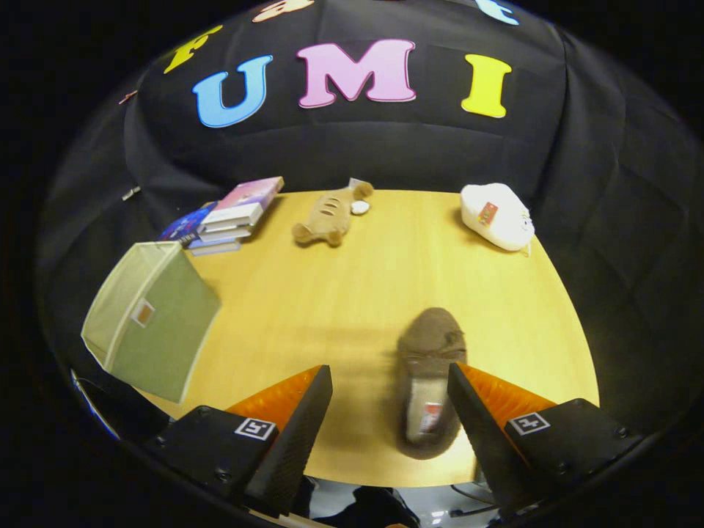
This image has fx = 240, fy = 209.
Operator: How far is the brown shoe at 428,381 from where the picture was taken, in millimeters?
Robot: About 206 millimeters.
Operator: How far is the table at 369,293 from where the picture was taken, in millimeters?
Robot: About 413 millimeters.
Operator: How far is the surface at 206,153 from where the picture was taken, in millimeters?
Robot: About 715 millimeters.
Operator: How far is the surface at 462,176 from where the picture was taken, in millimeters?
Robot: About 726 millimeters.
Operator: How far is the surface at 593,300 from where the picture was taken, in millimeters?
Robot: About 517 millimeters.
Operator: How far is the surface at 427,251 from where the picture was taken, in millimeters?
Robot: About 473 millimeters.
